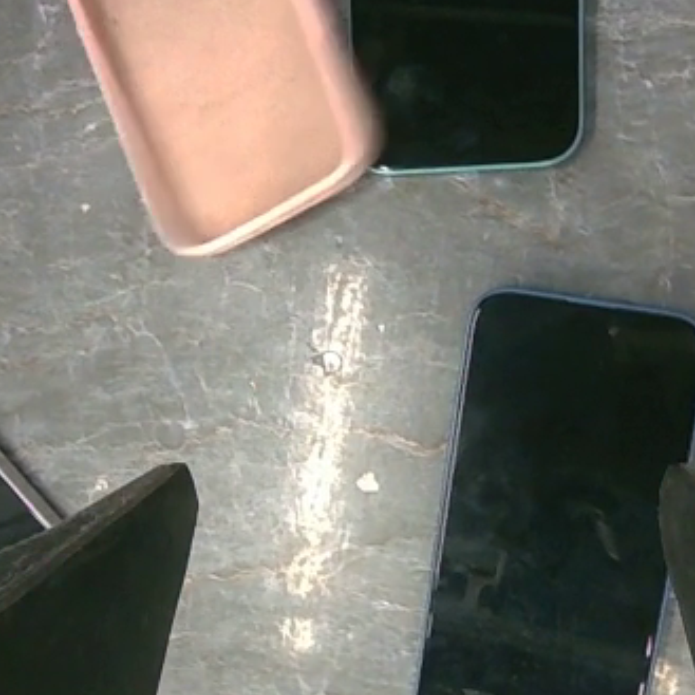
> Is the gripper's horizontal pixel coordinate larger or smaller than the phone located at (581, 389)'s, when x is measured from the left edge of the camera image?
Smaller.
> Which way should the phone be pushed to move it toward the middle of the photo, right or left?
Left.
